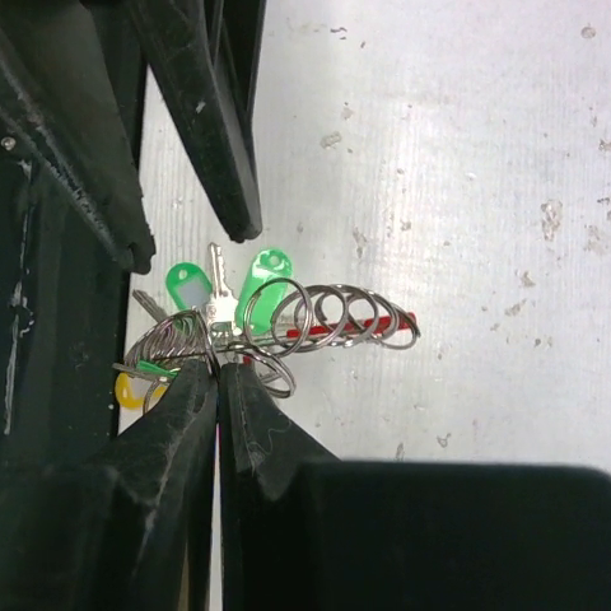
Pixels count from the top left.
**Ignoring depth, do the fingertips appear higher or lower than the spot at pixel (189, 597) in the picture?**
higher

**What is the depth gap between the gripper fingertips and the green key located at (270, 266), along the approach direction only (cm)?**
13.0

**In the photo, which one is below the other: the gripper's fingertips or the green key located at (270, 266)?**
the gripper's fingertips

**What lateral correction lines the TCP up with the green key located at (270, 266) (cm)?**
right by 2.7

